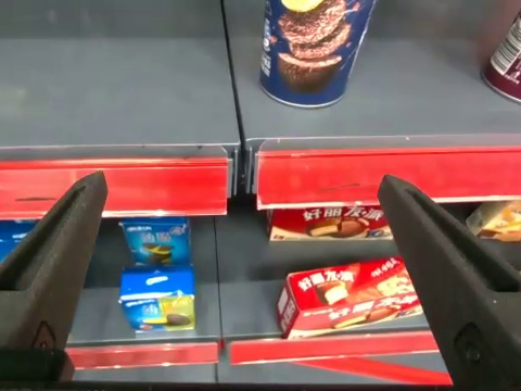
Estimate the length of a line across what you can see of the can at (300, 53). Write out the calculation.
Physical size: about 6.1 cm
Edge pixels: (263, 53), (356, 53)
Size in pixels = 356 - 263 = 93 px
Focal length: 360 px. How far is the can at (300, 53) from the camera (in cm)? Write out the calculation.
Depth = focal length * physical size / size in pixels = 360 * 6.1 / 93 = 23.6 cm
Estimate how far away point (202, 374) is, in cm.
59.1
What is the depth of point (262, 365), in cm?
59.7
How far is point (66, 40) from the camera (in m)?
0.31
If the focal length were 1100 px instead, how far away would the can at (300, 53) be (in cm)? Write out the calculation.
Depth = focal length * physical size / size in pixels = 1100 * 6.1 / 93 = 72.2 cm
